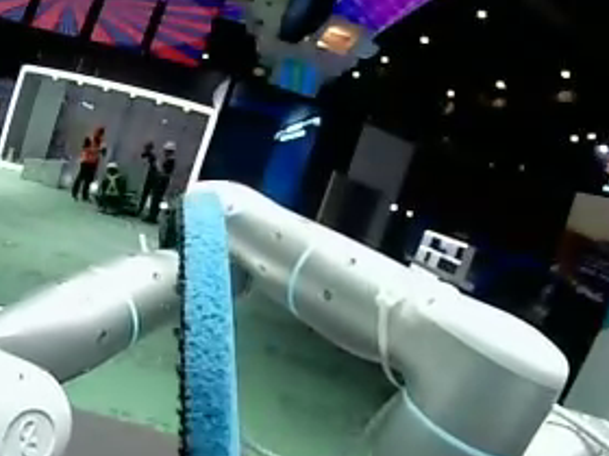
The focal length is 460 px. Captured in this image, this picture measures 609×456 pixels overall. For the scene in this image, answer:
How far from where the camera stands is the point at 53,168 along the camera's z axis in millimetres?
6623

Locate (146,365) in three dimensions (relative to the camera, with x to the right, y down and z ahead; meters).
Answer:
(-1.045, 0.896, 2.826)

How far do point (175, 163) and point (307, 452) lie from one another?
536.6 centimetres

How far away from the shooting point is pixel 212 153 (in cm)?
685.3

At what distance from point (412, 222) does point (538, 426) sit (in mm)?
6240

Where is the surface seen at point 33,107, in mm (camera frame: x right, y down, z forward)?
(-4219, -2198, 6399)

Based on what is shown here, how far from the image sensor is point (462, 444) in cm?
29.7

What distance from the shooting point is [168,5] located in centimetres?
639.6

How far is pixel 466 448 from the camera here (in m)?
0.295

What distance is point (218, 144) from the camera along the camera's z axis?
6843 millimetres

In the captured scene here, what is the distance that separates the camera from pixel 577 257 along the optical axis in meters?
4.361

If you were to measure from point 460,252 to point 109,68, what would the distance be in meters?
5.720

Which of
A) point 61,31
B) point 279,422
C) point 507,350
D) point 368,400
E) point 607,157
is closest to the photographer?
point 507,350

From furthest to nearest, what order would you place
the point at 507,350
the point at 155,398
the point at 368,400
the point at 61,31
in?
the point at 61,31, the point at 368,400, the point at 155,398, the point at 507,350

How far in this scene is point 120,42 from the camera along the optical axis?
637.3 cm

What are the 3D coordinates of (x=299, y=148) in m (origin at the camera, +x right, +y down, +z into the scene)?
(-0.063, -1.183, 6.785)

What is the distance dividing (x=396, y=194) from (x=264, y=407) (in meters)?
4.355

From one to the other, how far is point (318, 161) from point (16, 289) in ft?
15.155

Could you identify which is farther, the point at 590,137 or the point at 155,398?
the point at 590,137

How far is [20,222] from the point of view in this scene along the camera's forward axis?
478.6cm

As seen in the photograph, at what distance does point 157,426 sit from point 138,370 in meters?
0.628

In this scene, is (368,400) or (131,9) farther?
(131,9)

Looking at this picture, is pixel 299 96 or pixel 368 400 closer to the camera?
pixel 368 400
